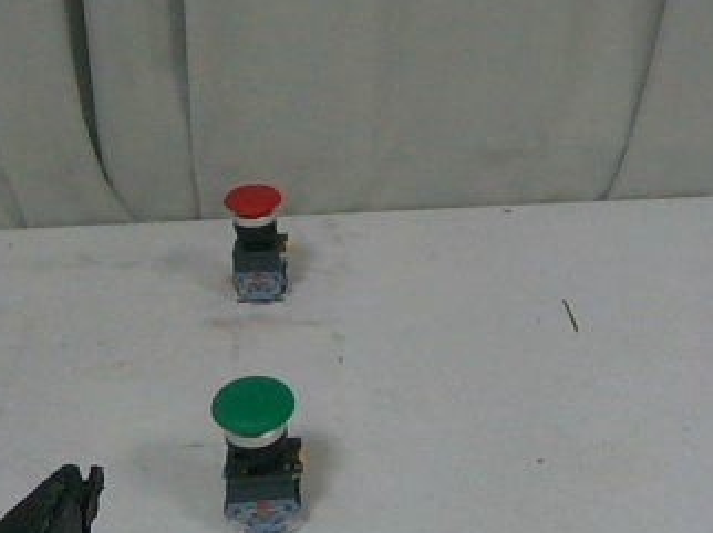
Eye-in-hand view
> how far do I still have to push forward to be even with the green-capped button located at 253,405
10 inches from the fingertips.
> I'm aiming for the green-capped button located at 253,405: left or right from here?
Easy: left.
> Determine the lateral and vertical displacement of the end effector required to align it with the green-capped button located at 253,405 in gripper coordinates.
Move the gripper 2 inches left and 7 inches down.
